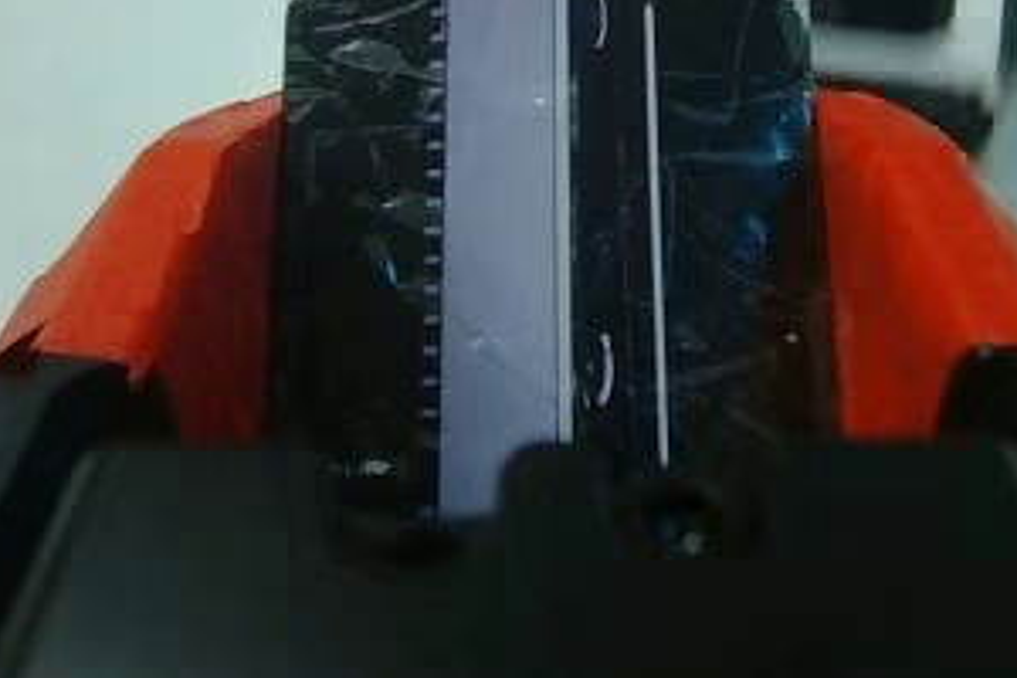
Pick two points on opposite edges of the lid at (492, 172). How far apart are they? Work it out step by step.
Physical span ≈ 5.5 cm
Endpoints: (286, 172), (815, 172)
Span in pixels = 815 - 286 = 529 px
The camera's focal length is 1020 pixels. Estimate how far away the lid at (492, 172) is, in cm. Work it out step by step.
Distance from the camera = focal length · physical span / span in pixels = 1020 · 5.5 / 529 = 10.6 cm
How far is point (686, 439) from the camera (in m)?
0.098
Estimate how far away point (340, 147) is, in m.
0.107
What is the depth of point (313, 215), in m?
0.106
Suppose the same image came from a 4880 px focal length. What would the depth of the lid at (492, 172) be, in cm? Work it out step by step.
Distance from the camera = focal length · physical span / span in pixels = 4880 · 5.5 / 529 = 50.7 cm
